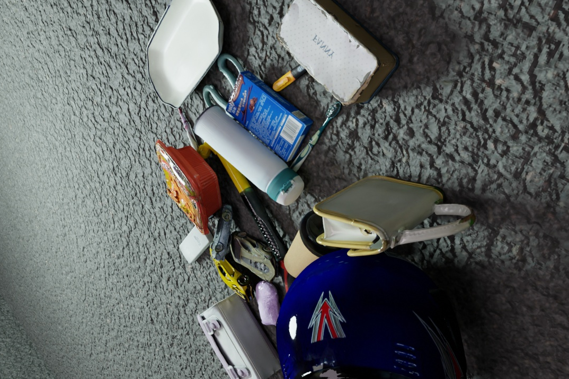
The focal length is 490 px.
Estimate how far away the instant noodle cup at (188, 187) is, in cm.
102.2
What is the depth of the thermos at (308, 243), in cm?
83.6
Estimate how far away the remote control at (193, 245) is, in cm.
117.6
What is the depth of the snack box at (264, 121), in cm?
84.8
